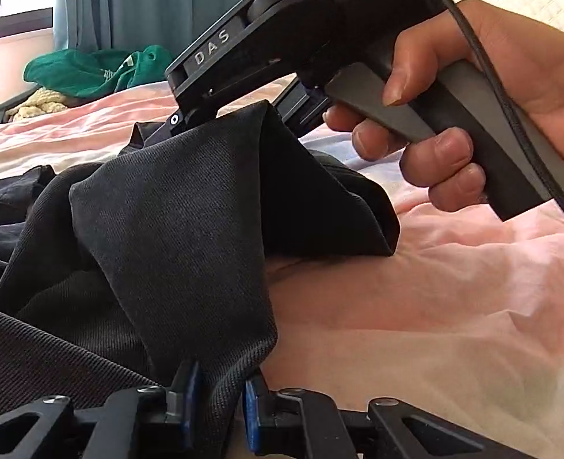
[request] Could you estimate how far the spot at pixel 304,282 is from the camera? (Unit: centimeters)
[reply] 24.6 cm, roughly.
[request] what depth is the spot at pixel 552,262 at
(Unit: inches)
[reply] I'd say 11.0 in.
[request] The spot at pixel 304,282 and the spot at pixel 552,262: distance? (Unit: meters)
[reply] 0.198 m
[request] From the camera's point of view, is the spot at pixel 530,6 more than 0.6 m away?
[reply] Yes.
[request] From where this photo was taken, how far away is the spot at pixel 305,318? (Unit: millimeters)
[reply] Estimated at 220 mm.
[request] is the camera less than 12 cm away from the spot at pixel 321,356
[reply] No.
